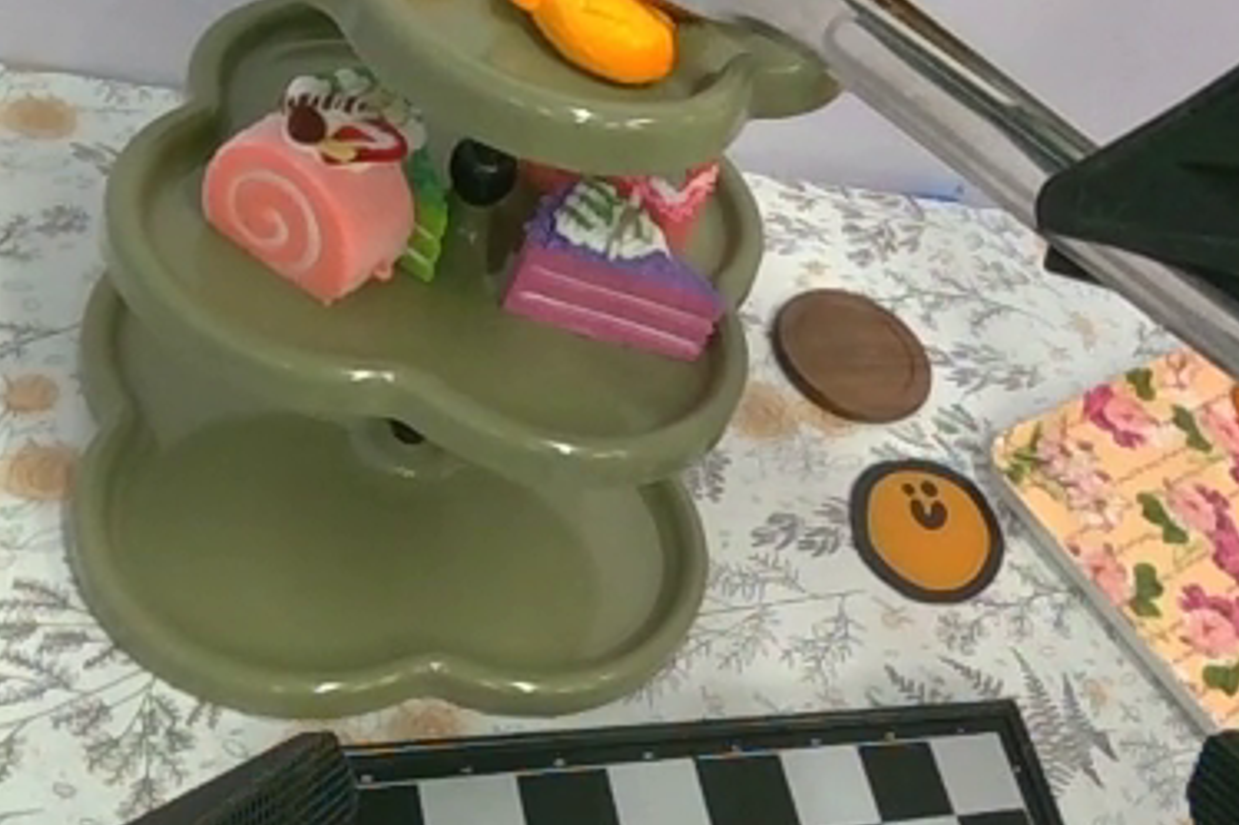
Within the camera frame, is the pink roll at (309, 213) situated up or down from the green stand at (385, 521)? Up
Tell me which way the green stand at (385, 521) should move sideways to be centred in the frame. Right
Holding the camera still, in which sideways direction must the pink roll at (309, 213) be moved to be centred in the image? Right
